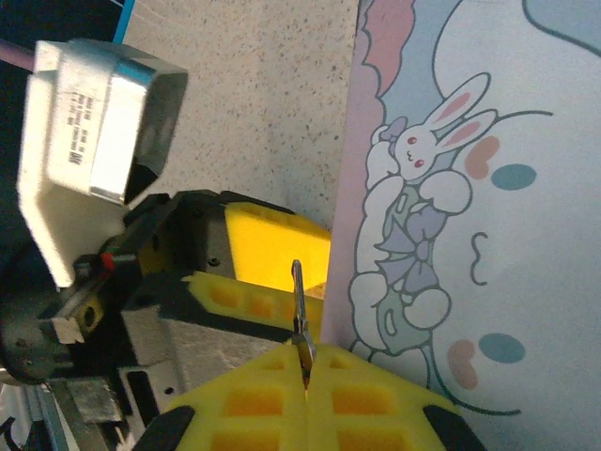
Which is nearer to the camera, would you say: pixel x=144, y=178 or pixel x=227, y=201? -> Pixel x=144, y=178.
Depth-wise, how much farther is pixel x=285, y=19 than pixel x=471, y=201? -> 181 mm.
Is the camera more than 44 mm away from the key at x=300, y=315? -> Yes.
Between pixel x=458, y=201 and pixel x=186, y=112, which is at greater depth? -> Pixel x=186, y=112.
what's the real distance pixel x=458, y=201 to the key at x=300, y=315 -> 50 mm.
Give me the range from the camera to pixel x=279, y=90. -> 250 mm.
